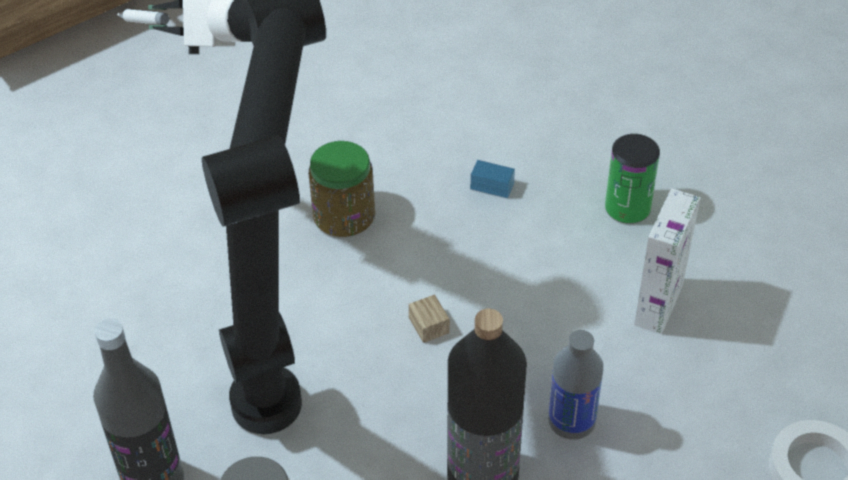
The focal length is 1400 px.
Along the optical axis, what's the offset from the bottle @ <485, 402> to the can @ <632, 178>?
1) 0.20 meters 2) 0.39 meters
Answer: 2) 0.39 meters
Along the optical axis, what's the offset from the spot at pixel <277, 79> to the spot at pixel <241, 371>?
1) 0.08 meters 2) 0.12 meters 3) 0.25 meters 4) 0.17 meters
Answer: 3) 0.25 meters
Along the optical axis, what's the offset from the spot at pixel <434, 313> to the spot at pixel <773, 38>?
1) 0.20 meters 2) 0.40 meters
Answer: 2) 0.40 meters
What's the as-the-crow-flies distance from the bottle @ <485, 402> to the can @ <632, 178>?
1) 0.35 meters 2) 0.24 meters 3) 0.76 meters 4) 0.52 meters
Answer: 4) 0.52 meters
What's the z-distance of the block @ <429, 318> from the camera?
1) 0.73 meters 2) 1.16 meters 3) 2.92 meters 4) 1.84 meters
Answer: 4) 1.84 meters
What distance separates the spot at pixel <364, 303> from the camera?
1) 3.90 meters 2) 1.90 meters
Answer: 2) 1.90 meters
